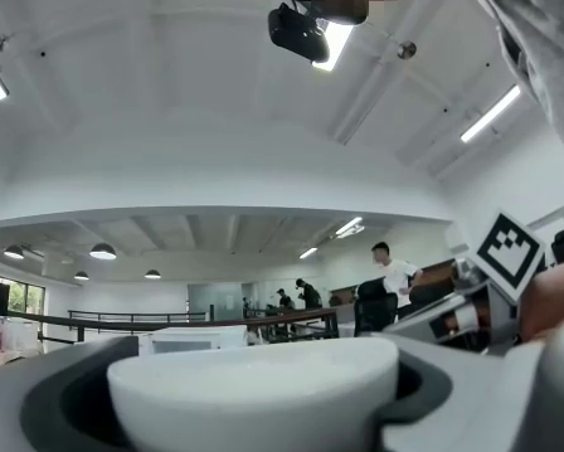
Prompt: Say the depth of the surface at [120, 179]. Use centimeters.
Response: Maybe 167.4cm.

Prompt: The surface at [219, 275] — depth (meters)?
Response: It's 5.582m away.

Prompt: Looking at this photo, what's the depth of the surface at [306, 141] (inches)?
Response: Looks like 109.0in.

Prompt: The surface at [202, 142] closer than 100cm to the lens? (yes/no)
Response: No.

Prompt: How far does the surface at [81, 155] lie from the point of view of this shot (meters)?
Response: Somewhere near 1.598m.

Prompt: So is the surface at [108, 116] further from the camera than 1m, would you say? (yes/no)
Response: Yes.

